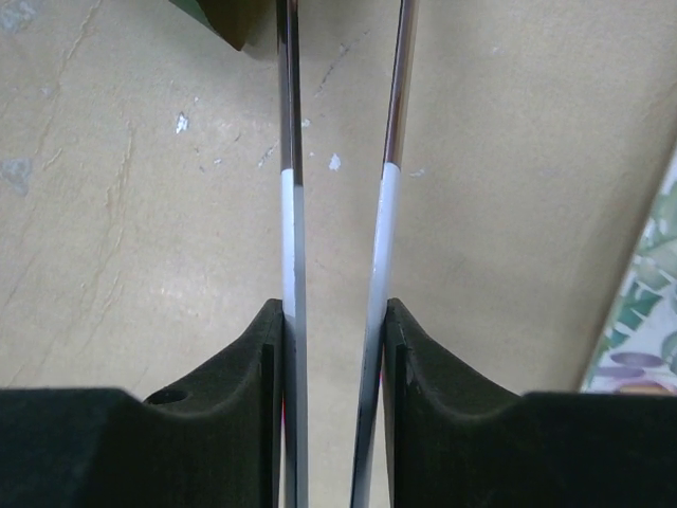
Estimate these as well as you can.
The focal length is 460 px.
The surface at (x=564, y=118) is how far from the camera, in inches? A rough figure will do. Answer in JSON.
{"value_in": 8}

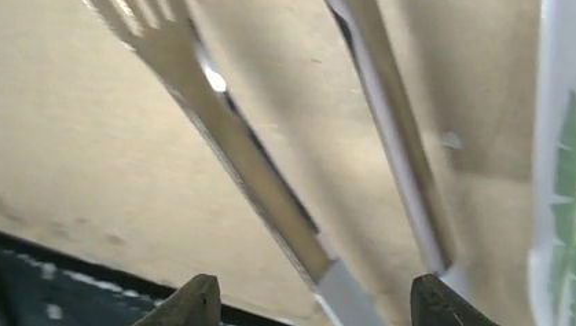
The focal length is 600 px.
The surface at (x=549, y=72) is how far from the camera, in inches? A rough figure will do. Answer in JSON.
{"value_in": 5}

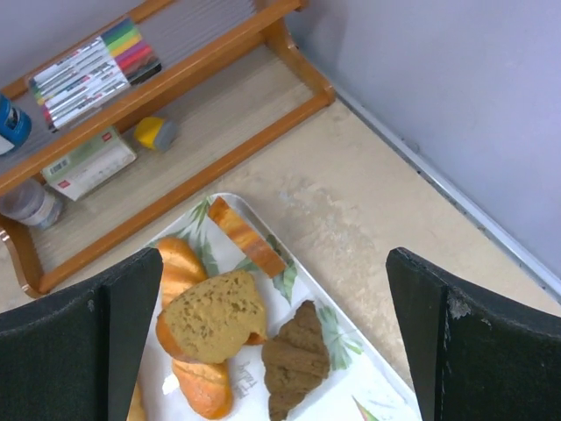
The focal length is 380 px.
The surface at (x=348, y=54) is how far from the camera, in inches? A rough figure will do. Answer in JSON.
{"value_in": 20}

